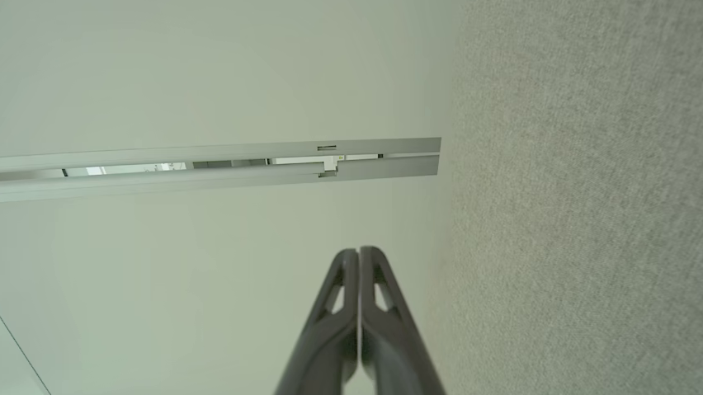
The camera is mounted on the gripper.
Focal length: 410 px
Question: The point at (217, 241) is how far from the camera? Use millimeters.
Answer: 847 mm.

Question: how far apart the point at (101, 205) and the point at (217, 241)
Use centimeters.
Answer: 23.4 cm.

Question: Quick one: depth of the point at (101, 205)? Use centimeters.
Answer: 78.7 cm.

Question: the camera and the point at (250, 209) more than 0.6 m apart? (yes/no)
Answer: Yes.

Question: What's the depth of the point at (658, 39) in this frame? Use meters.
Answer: 0.155 m.

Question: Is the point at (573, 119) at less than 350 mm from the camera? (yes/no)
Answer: Yes.

